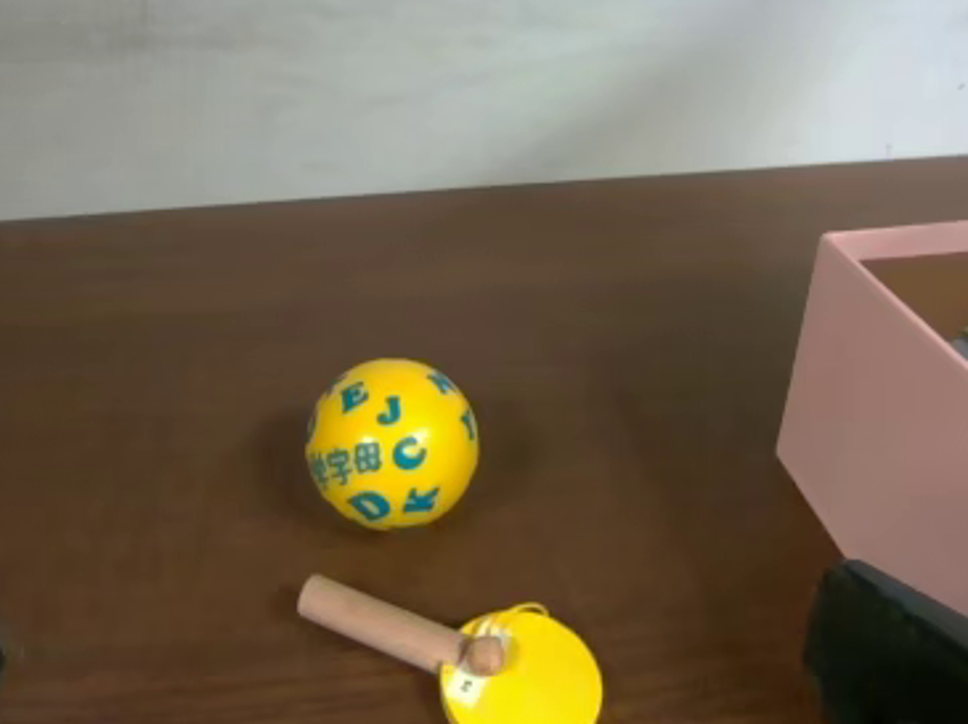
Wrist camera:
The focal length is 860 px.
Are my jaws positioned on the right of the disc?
No
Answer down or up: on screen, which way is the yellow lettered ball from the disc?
up
